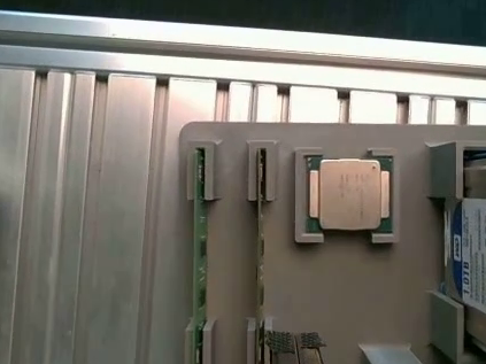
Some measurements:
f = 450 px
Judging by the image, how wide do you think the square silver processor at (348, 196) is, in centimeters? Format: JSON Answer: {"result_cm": 4.7}
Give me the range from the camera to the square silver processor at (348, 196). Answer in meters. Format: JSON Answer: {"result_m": 0.276}
